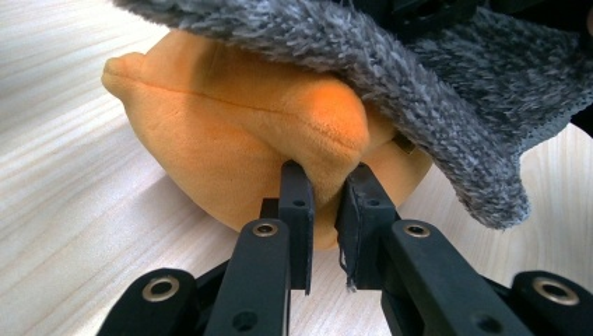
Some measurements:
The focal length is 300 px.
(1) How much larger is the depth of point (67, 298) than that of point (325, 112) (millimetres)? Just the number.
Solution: 44
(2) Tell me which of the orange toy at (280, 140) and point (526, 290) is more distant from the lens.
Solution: orange toy at (280, 140)
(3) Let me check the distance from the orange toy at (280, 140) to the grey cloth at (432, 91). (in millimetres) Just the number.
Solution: 48
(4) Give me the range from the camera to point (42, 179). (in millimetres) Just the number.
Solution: 148
